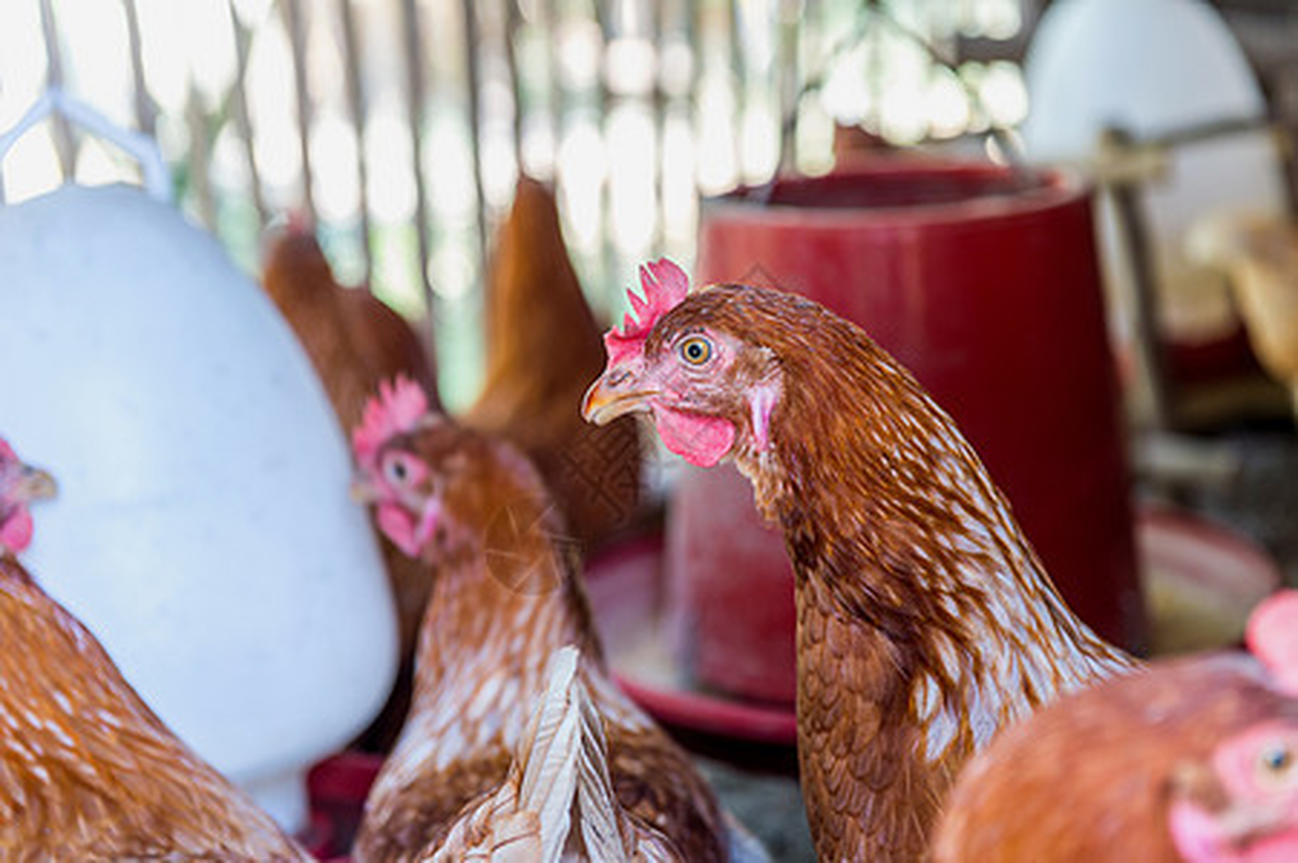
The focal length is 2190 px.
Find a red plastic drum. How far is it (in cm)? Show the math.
Location: (974, 358)
Edges: (749, 697), (1049, 174)
Span in pixels = sqrt((1049 - 749)^2 + (697 - 174)^2) = 603 px
Real span: about 43.0 cm
Depth = focal length * real span / span in pixels = 2190 * 43.0 / 603 = 156.2 cm
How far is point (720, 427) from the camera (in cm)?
108.7
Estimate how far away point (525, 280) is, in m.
2.086
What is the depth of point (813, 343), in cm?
106.6
